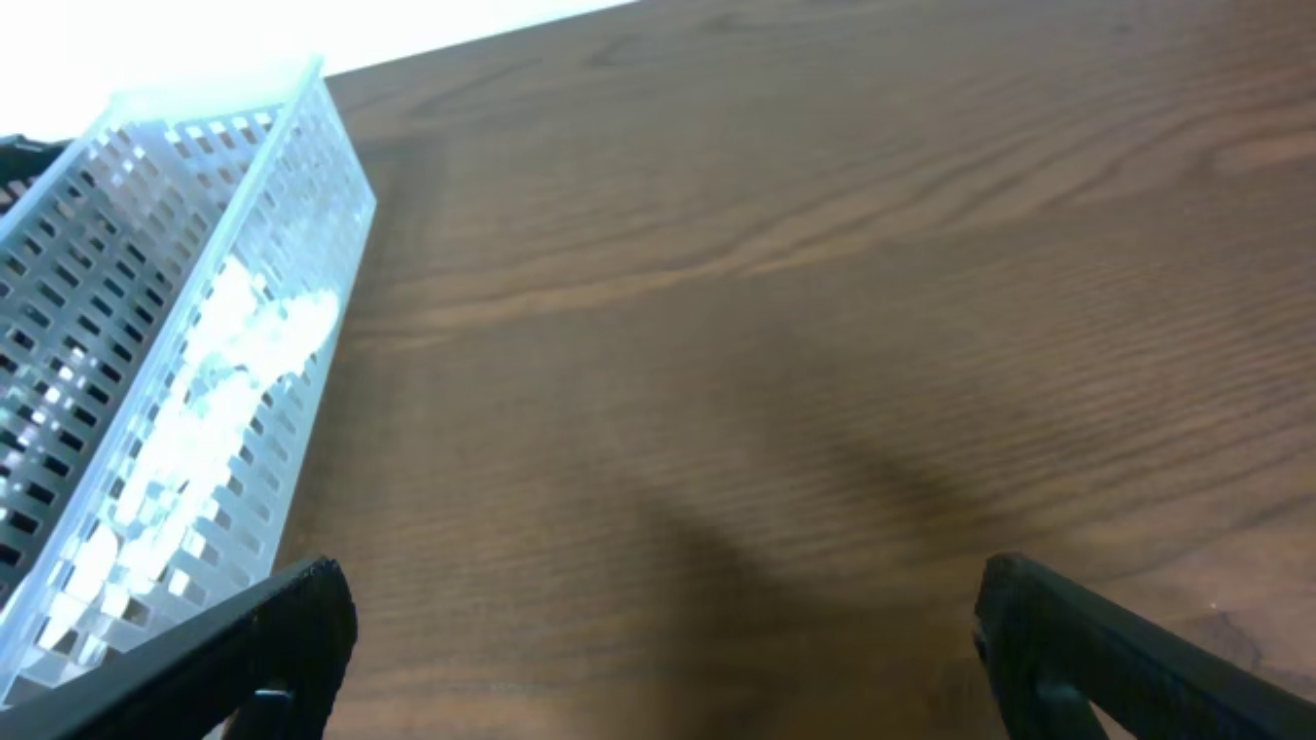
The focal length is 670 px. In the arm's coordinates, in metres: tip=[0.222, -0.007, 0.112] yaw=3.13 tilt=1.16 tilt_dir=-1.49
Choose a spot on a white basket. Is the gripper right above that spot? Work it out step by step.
White basket: at (186, 233)
Going straight down, the gripper lands: below the image
Gap right in the image ≈ -0.300 m
Gap up in the image ≈ 0.278 m
Image right, in the arm's axes = (cos(yaw), sin(yaw)) = (cos(3.13), sin(3.13)) = (-1.000, 0.012)
Image up, in the arm's axes = (-sin(yaw), cos(yaw)) = (-0.012, -1.000)
Move = gap right × image right + gap up × image up = -0.300 × (-1.000, 0.012) + 0.278 × (-0.012, -1.000) = (0.297, -0.282) m
Goal = tip + move = (0.222, -0.007) + (0.297, -0.282) = (0.519, -0.289) m
Distance to move = √(0.297² + (-0.282)²) = 0.410 m
Lined up (within 0.02 m)? 0.410 ≥ 0.02, so no
